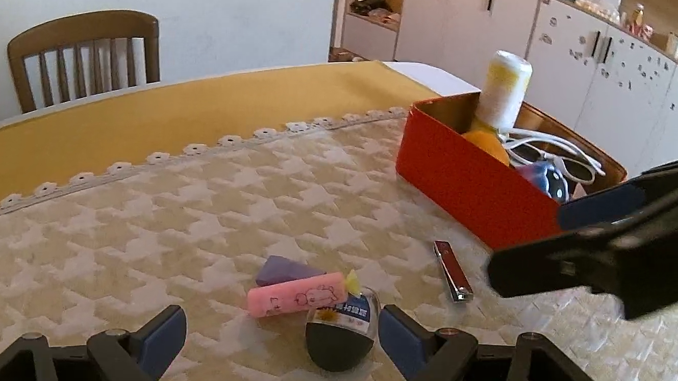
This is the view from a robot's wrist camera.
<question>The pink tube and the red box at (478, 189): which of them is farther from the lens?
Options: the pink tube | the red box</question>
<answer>the red box</answer>
